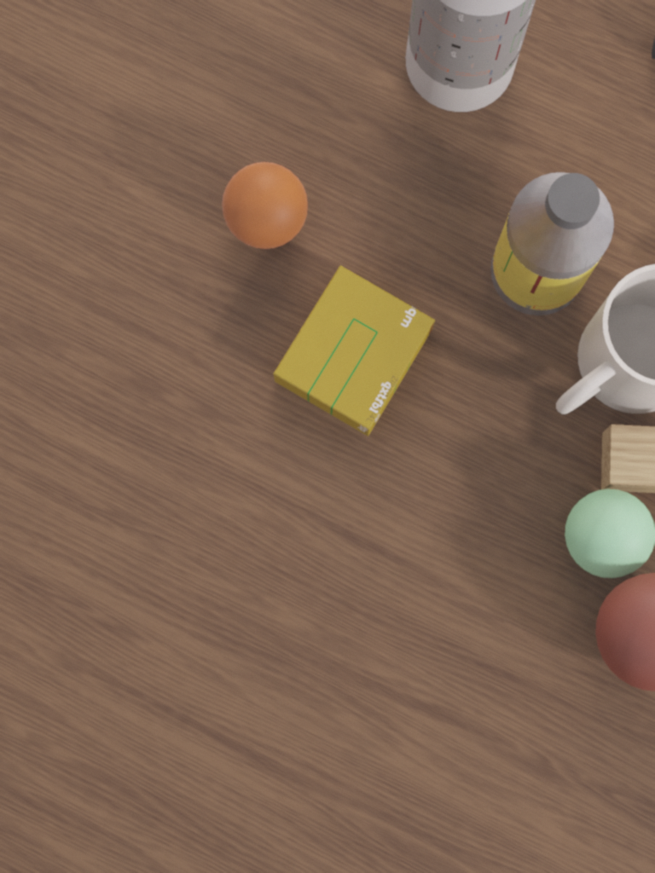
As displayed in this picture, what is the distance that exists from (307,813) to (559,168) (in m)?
0.47

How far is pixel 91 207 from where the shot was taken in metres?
1.02

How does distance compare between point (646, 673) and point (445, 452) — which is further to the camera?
point (445, 452)

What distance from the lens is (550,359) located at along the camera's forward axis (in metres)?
1.00

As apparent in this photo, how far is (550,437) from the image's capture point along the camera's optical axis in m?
0.99

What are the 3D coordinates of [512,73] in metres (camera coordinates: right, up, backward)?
(0.126, 0.248, -1.020)

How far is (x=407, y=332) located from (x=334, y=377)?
56 millimetres

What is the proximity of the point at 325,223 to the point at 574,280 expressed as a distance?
0.610 ft

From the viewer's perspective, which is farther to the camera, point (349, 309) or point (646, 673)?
point (349, 309)

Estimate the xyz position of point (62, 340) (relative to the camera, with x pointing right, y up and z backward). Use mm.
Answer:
(-179, 65, -1006)

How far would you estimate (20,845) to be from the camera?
0.95 m

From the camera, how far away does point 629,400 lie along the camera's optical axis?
96.2 centimetres

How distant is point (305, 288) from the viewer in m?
1.01

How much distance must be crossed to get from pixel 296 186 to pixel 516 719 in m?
0.38

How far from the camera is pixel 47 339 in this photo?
1.01 metres

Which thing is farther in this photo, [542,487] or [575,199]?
[542,487]

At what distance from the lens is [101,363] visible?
1.00 m

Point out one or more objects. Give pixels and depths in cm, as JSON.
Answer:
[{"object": "mug", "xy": [627, 343], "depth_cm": 100.2}, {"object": "box", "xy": [353, 350], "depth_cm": 97.7}]
